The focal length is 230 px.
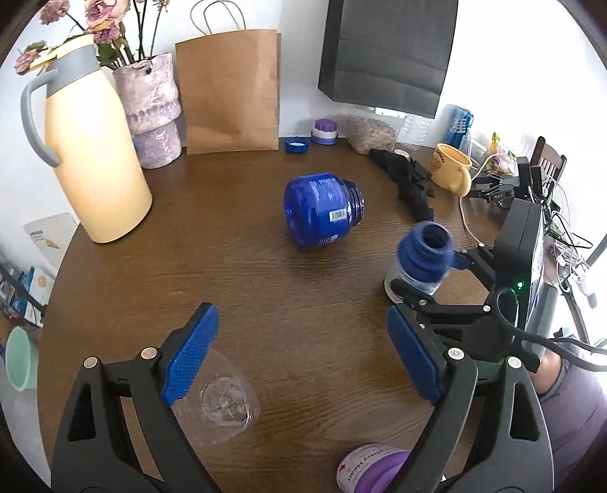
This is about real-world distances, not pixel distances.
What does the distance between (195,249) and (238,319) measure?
11.1 cm

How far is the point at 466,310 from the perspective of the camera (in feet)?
0.479

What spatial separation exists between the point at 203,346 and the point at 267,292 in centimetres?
15.3

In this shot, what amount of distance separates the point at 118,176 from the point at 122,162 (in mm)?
21

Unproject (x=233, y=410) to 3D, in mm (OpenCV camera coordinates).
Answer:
(-61, 144, 162)

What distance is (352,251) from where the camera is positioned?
0.293 m

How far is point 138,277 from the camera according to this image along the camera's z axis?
0.771 ft

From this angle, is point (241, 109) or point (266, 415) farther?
point (241, 109)

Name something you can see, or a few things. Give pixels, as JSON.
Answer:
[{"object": "purple-labelled container", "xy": [373, 470]}, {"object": "clear plastic bottle", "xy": [227, 402]}, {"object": "yellow thermos", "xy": [95, 152]}]

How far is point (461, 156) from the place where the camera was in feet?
1.362

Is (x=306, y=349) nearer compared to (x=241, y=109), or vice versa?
(x=306, y=349)

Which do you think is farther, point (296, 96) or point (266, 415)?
point (296, 96)

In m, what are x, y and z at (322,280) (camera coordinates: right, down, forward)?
(0.021, 0.038, 0.262)

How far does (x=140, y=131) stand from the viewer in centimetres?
31.3

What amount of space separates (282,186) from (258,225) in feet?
0.317

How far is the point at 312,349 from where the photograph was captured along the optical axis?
21.0 cm

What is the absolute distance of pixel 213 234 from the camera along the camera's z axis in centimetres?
29.1

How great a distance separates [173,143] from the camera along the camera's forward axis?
38.4cm
